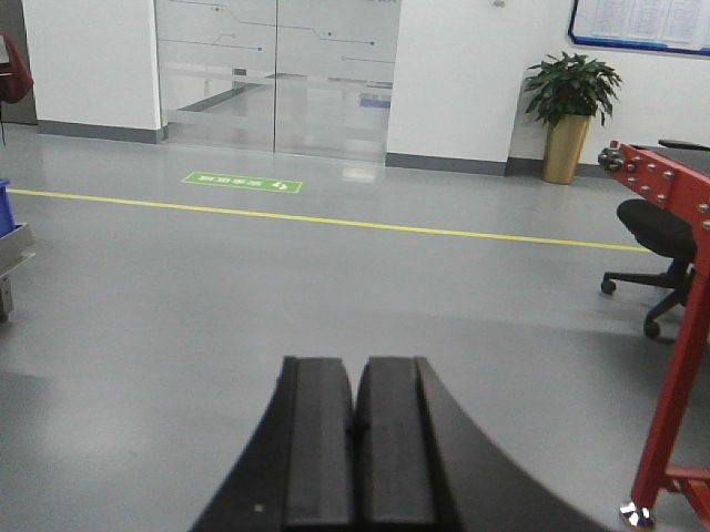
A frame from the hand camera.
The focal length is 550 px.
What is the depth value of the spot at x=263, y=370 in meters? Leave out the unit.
1.72

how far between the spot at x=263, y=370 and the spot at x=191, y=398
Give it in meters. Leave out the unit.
0.24

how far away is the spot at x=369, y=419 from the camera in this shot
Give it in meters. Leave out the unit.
0.09

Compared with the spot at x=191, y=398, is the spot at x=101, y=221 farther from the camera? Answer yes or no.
Yes.

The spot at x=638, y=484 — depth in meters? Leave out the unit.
1.28

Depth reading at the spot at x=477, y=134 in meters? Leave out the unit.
4.45

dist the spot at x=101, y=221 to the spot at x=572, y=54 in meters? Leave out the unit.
3.66

